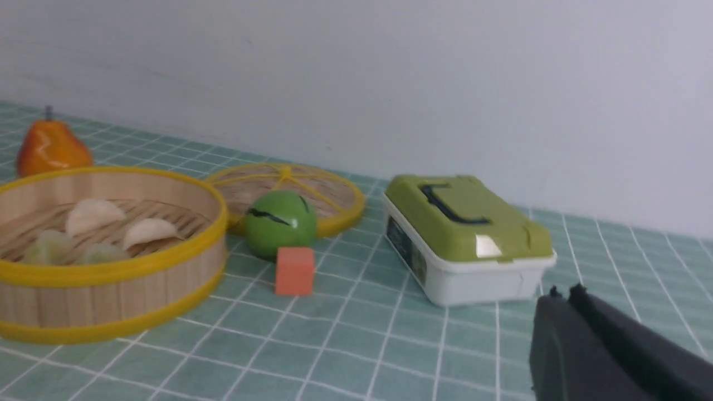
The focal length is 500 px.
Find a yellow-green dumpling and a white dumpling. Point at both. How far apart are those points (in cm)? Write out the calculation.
Yellow-green dumpling: at (45, 252), depth ≈ 41.9 cm
White dumpling: at (95, 213), depth ≈ 49.7 cm
Gap across the image ≈ 3.2 cm
Depth gap = 49.7 - 41.9 = 7.8 cm
Total distance = √(gap across the image² + depth gap²) = √(3.2² + 7.8²) = 8.4 cm
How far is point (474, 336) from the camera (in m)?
0.46
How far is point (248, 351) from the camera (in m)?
0.41
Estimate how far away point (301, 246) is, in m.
0.52
